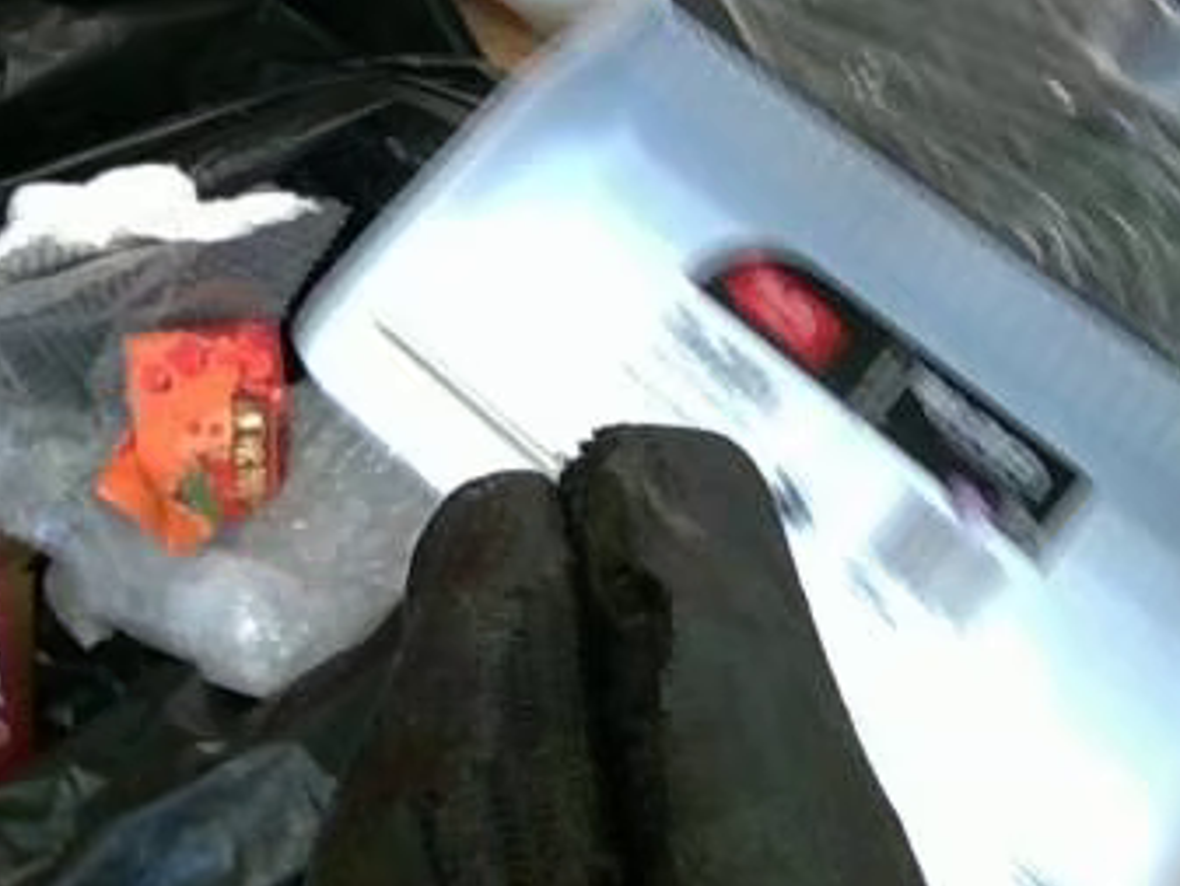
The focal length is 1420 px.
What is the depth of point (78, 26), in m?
0.597
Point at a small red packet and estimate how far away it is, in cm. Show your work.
Location: (201, 460)
Edge pixels: (190, 327), (190, 551)
Size in pixels = 551 - 327 = 224 px
Actual size ≈ 9.9 cm
Distance = focal length · actual size / size in pixels = 1420 · 9.9 / 224 = 62.8 cm
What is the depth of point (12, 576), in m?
0.612
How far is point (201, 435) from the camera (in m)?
0.629
